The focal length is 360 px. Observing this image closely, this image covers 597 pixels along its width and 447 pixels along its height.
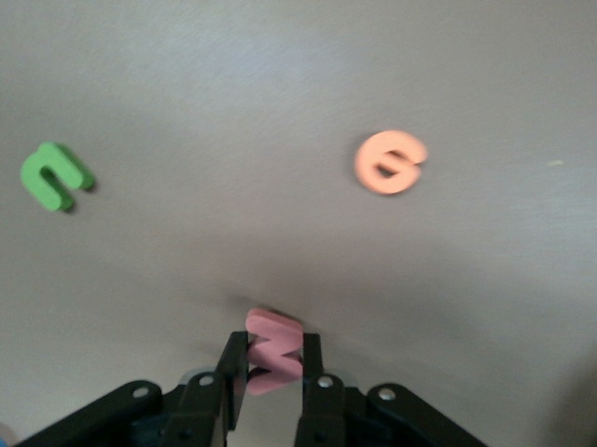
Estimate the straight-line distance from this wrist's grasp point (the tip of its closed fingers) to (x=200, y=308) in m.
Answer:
0.04

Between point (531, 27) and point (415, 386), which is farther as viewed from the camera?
point (415, 386)

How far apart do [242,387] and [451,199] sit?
11.9 centimetres

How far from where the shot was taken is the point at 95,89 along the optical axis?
6.22 inches

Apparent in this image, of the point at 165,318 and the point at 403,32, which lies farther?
the point at 165,318

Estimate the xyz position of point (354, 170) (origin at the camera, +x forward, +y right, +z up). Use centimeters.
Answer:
(15.8, 2.3, 2.4)

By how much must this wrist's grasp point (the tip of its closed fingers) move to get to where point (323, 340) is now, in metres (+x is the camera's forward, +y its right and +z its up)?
(0.005, 0.021, 0.006)

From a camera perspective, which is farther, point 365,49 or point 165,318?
point 165,318

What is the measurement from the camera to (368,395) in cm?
11.0

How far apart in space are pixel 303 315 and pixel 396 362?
1.95 inches

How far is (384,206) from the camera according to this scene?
15.9 cm

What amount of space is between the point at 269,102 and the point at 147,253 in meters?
0.09

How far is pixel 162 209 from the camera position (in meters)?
0.16

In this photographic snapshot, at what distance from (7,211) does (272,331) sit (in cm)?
13.6

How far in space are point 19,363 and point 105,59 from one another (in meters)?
0.15

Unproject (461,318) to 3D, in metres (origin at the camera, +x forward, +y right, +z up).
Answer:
(0.165, 0.074, -0.043)

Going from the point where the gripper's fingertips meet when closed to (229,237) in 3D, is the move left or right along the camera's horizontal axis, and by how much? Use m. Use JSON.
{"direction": "left", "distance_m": 0.021}

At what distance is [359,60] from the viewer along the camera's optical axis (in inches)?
5.97

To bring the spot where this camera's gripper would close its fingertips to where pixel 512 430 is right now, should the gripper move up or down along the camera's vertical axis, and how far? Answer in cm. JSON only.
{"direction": "down", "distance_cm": 3.9}

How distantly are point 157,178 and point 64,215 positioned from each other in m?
0.05

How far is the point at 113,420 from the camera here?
9.8 centimetres

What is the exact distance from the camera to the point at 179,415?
9.6 cm

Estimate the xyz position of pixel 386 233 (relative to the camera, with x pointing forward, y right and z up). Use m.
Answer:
(0.161, 0.038, -0.004)

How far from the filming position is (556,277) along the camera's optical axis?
16.0 centimetres

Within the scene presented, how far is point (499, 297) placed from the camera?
0.16 meters
